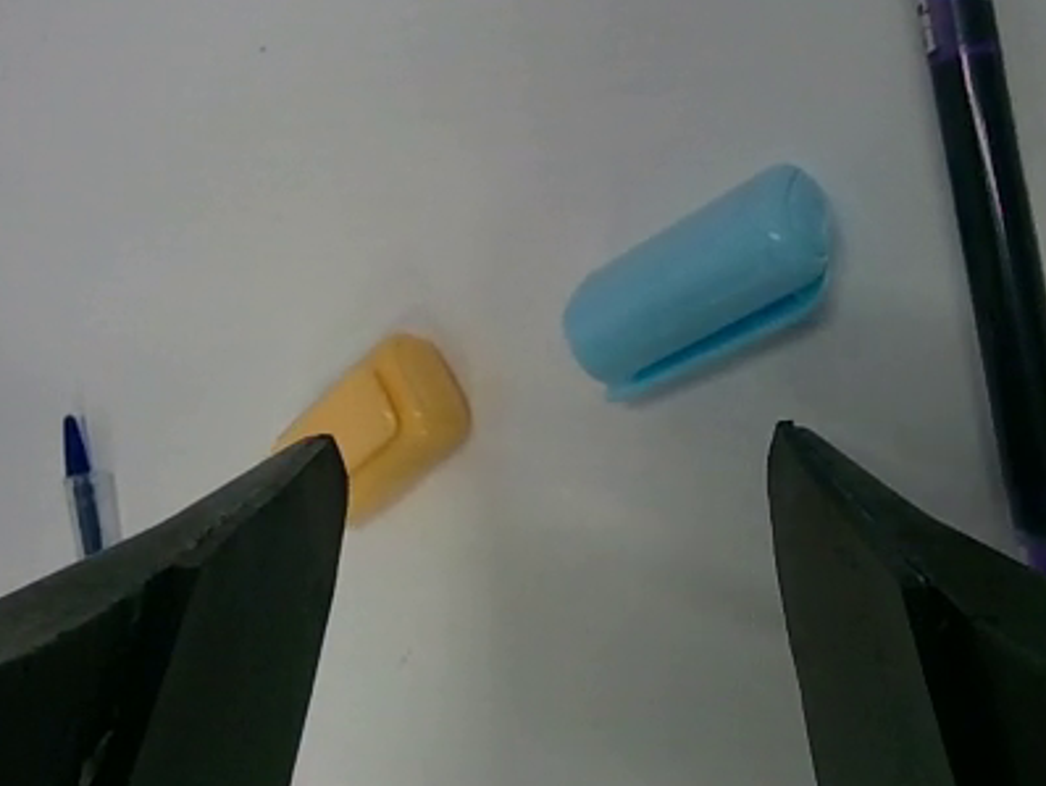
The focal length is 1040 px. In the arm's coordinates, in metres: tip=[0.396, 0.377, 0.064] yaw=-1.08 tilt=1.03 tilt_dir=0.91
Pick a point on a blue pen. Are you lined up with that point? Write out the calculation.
Blue pen: pixel (93, 503)
Where the gripper would land if lowered vertically: (658, 443)
Gap right in the image ≈ -0.164 m
Gap up in the image ≈ -0.022 m
Image right, in the arm's axes = (cos(yaw), sin(yaw)) = (cos(-1.08), sin(-1.08)) = (0.471, -0.882)
Image up, in the arm's axes = (-sin(yaw), cos(yaw)) = (0.882, 0.471)
Move = gap right × image right + gap up × image up = -0.164 × (0.471, -0.882) + (-0.022) × (0.882, 0.471) = (-0.097, 0.134) m
Target = tip + move = (0.396, 0.377) + (-0.097, 0.134) = (0.299, 0.511) m
Length of the move = √((-0.097)² + 0.134²) = 0.165 m
Lined up (within 0.02 m)? 0.165 ≥ 0.02, so no
